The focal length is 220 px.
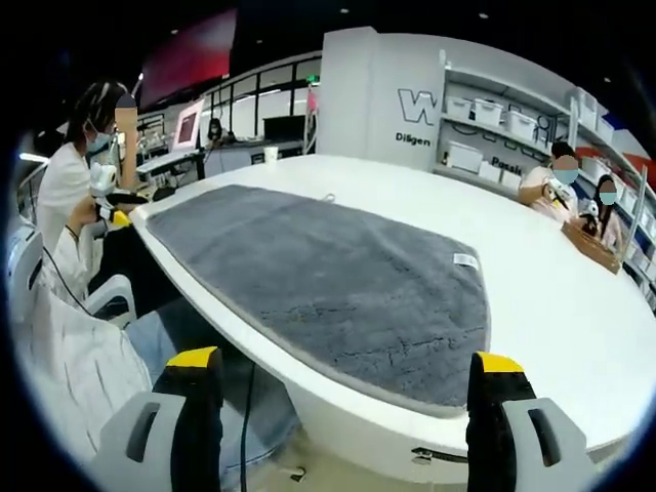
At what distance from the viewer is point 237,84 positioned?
11.252 feet

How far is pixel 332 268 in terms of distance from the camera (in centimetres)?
28.0

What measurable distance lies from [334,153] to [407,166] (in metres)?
1.02

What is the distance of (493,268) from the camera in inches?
12.29

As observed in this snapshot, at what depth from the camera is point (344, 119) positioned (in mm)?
2501

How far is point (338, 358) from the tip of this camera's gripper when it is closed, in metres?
0.06

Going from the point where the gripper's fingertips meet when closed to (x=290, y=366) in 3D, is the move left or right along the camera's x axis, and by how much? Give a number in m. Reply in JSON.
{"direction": "left", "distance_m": 0.053}

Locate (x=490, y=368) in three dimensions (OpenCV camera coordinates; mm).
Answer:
(73, 55, 75)

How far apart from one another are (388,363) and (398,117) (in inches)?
116.44

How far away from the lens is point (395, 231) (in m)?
0.39

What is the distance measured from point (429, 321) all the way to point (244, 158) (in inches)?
100.48

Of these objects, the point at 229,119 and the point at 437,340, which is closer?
the point at 437,340

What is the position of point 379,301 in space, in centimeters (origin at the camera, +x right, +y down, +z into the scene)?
(4.5, 5.3, 23.3)

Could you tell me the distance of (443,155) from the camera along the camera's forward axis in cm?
214.6

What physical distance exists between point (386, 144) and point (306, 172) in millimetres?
2251

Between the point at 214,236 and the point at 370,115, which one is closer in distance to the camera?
the point at 214,236

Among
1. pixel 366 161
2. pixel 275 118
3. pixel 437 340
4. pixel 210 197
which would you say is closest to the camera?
pixel 437 340

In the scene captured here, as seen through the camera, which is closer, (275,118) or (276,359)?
(276,359)

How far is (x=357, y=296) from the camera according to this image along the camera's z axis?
238 mm

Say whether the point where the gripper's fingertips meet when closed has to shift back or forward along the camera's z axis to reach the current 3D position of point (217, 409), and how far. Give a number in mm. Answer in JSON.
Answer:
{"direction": "back", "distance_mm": 65}

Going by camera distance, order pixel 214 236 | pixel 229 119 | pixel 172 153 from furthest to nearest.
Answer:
pixel 229 119, pixel 172 153, pixel 214 236

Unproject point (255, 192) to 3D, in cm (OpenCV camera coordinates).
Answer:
(-23.2, -17.2, 55.2)

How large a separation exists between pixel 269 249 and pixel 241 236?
7.1 centimetres

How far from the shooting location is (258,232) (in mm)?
354

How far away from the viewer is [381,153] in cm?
266.4

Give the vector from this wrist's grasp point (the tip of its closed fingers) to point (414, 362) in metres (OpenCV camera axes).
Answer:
(0.056, 0.042, 0.041)

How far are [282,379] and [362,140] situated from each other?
2942 millimetres
